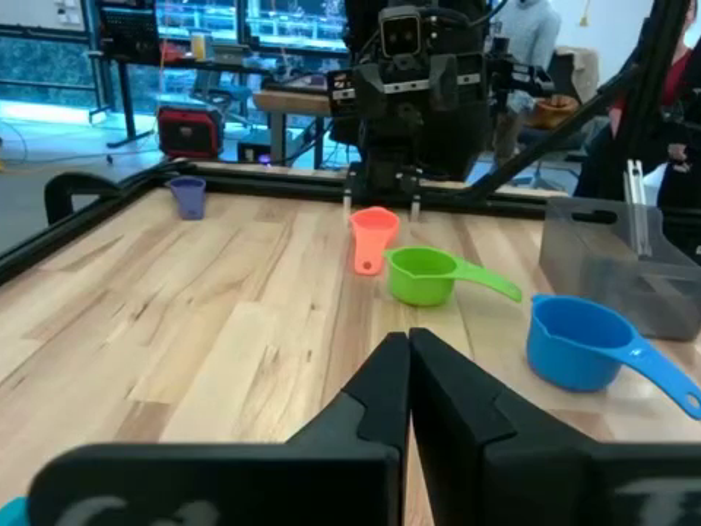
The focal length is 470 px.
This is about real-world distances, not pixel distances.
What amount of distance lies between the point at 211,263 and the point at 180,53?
11.173 feet

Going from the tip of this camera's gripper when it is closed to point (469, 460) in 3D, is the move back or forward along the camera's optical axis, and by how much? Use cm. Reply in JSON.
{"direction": "back", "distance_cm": 4.7}

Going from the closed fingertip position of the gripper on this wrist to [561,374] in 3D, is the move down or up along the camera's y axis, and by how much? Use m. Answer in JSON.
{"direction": "down", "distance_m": 0.068}

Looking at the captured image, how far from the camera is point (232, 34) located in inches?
132.09

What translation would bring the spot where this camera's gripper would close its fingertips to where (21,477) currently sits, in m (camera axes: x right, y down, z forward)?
(-0.203, 0.103, 0.165)

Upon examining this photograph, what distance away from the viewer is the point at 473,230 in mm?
682

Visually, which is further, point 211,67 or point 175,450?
point 211,67

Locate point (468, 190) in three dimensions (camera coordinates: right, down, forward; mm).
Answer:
(187, -115, 751)

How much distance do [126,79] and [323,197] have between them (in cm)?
348.9

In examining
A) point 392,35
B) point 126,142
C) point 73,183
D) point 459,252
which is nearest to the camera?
point 392,35

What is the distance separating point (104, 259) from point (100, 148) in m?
3.552

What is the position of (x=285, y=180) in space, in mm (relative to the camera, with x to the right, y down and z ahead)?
(-109, -138, 798)

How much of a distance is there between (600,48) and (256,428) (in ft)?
12.351

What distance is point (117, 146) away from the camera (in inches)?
142.21

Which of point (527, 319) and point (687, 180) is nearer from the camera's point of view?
point (527, 319)

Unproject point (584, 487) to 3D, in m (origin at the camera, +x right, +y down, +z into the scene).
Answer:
(0.018, 0.018, 0.036)

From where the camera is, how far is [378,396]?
2.79 inches

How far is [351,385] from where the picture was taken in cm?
7.6

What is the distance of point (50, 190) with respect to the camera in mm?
637

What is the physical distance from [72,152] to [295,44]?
5.859ft

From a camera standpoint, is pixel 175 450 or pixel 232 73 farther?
pixel 232 73

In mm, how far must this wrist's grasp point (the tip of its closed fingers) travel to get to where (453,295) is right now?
403

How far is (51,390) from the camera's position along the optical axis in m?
0.339

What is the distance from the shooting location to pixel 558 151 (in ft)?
2.611

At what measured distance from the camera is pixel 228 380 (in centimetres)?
36.0

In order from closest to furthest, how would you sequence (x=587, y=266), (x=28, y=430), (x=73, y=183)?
(x=28, y=430)
(x=587, y=266)
(x=73, y=183)

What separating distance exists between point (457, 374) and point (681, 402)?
325mm
